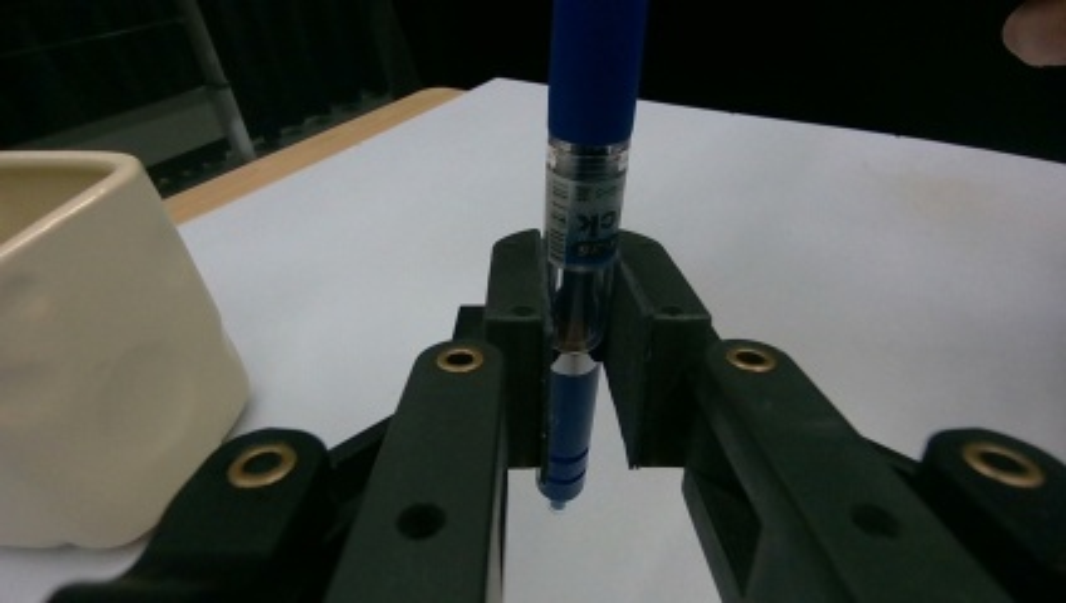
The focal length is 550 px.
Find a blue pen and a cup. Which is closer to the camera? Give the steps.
Blue pen: at (589, 199), depth ≈ 7.3 cm
Cup: at (124, 378), depth ≈ 15.8 cm
Compare the depths: 7.3 < 15.8
Answer: blue pen
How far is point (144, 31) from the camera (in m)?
1.622
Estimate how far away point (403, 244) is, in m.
0.328
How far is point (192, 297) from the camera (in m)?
0.186
